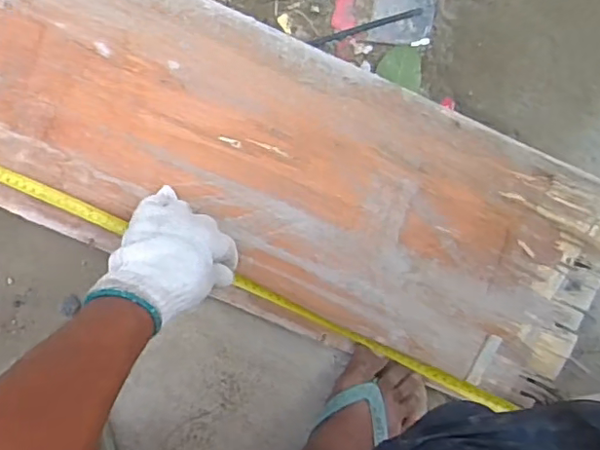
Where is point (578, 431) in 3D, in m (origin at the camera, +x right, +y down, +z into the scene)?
(0.135, 0.100, 0.275)

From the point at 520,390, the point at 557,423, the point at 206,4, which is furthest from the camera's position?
the point at 520,390

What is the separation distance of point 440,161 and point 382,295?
16.9 centimetres

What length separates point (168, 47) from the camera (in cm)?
61.7

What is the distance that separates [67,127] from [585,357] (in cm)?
69.1

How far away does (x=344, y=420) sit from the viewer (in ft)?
2.021

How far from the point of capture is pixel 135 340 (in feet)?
1.471

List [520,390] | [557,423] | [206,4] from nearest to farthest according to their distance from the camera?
[557,423] < [206,4] < [520,390]

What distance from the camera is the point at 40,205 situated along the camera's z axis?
0.632m

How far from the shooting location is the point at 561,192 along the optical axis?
2.175 ft

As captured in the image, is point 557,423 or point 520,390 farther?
point 520,390

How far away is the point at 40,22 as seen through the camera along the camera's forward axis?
61.4cm

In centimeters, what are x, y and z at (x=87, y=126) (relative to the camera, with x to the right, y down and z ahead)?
(-24.1, -11.2, 62.7)

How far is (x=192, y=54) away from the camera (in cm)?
61.8

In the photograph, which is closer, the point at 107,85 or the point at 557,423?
the point at 557,423

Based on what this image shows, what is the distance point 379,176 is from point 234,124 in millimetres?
176

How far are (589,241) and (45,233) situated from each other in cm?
64.8

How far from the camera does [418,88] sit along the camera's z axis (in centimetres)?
69.5

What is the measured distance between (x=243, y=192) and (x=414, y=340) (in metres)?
0.264

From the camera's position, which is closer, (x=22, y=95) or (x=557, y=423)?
(x=557, y=423)

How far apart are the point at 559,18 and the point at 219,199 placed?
44.7cm

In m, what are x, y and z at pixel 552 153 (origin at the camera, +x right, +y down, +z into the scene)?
(0.301, -0.086, 0.674)

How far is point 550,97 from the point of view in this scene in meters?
0.667
